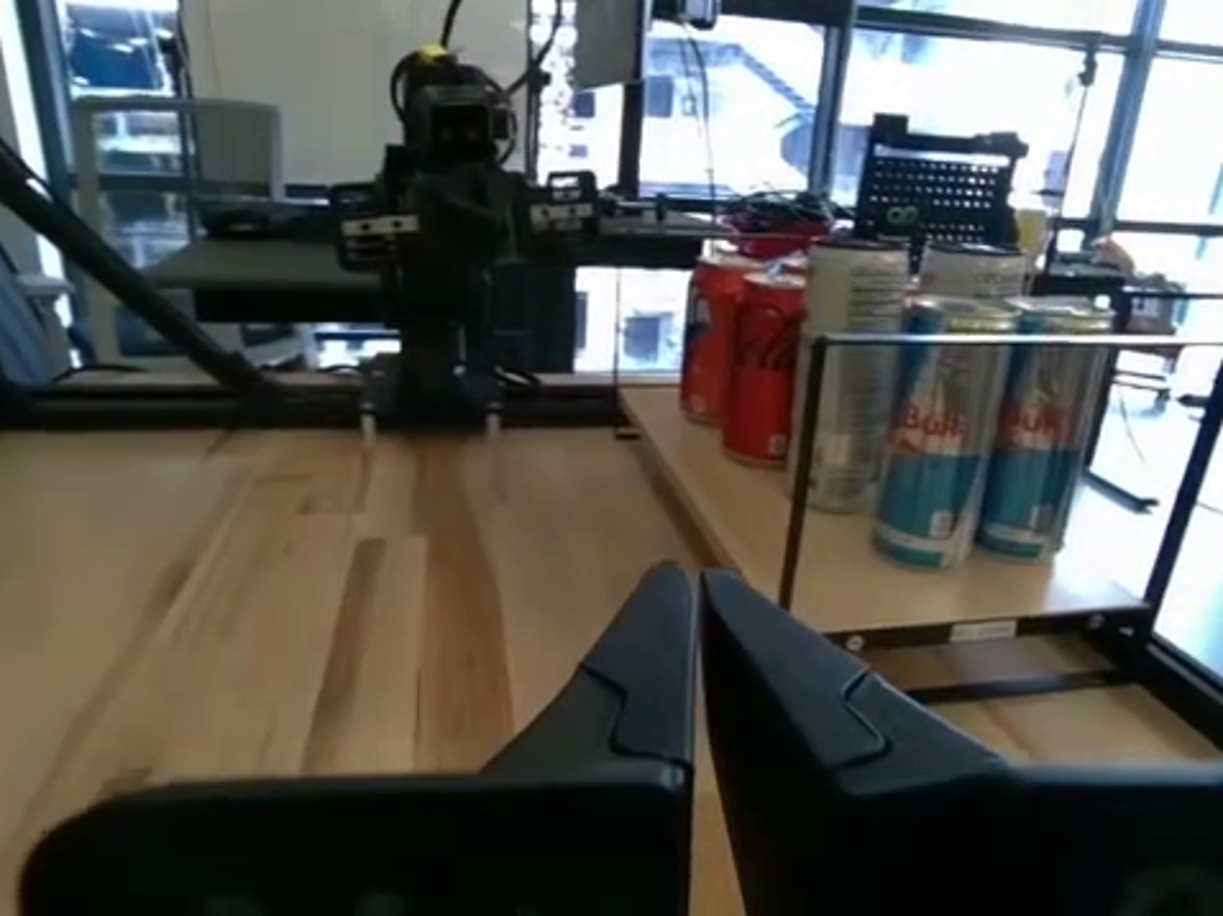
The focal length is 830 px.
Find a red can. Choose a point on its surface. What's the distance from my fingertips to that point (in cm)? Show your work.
Where the fingertips would meet: at (717, 601), depth ~ 10.9 cm
Red can: at (768, 313), depth ~ 55.3 cm
Forward = object depth - fingertip depth = 55.3 - 10.9 = 44.4 cm
Right of the fingertips ~ 7.8 cm
Down from the fingertips ~ -11.6 cm
Straight-line distance = sqrt(forward**2 + right**2 + down**2) = sqrt(44.4**2 + 7.8**2 + (-11.6)**2) = 46.5 cm
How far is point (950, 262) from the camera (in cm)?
46.5
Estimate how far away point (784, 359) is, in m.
0.56
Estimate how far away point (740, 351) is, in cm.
57.1
